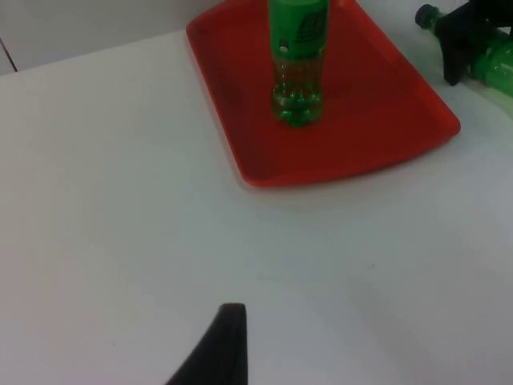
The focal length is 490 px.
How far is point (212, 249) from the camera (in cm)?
48.4
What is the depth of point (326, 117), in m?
0.594
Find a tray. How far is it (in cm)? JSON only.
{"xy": [377, 120], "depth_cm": 58.5}
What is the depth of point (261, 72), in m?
0.658
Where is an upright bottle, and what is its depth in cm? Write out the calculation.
Position in the image: (298, 65)
Edges: (272, 64), (322, 64)
Apparent size = 322 - 272 = 50 px
Physical size ≈ 5.4 cm
Distance from the camera = focal length × physical size / apparent size = 490 × 5.4 / 50 = 52.9 cm
